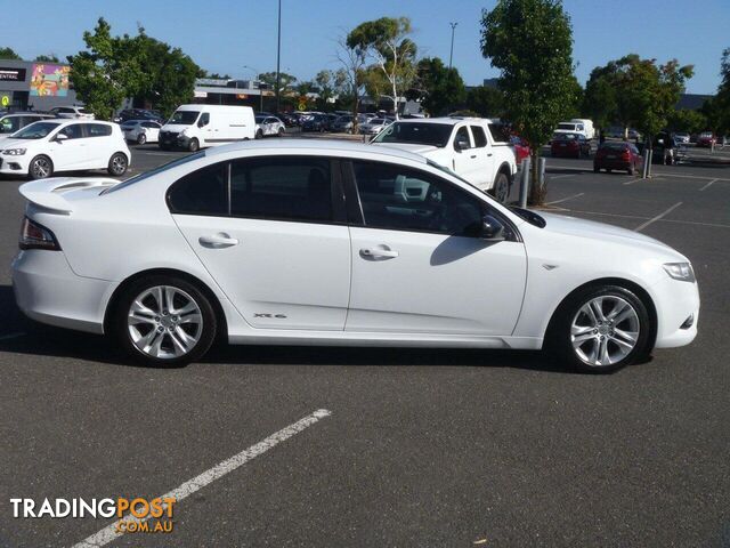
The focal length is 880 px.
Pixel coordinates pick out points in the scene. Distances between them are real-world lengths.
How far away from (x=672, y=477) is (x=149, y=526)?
8.56 ft

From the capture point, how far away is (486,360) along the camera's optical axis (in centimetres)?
653

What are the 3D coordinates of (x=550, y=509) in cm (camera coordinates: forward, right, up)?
(410, 87, -110)

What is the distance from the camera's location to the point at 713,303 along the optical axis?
8.96m

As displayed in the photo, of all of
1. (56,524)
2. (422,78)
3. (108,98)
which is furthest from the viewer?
(422,78)

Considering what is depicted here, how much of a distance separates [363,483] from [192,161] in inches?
111

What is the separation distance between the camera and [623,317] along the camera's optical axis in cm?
618

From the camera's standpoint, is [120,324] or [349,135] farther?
[349,135]

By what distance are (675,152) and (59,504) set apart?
45.9 metres

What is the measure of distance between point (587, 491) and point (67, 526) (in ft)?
8.01

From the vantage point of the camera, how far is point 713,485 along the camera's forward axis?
4422 mm

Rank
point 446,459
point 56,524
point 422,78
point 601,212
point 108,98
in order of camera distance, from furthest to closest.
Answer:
point 422,78
point 108,98
point 601,212
point 446,459
point 56,524

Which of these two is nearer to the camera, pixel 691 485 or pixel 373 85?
pixel 691 485

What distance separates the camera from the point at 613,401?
18.7ft

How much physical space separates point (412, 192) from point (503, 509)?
2.60 m

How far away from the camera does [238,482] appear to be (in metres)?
4.27

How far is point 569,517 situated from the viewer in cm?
403

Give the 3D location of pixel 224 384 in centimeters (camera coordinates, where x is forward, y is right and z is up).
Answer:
(573, -92, -72)

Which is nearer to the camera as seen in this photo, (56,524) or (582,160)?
(56,524)

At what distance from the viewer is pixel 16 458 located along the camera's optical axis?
4449mm

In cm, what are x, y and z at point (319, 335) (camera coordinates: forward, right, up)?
(602, -31, -42)

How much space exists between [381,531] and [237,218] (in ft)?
9.01

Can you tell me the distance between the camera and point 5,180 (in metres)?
20.8
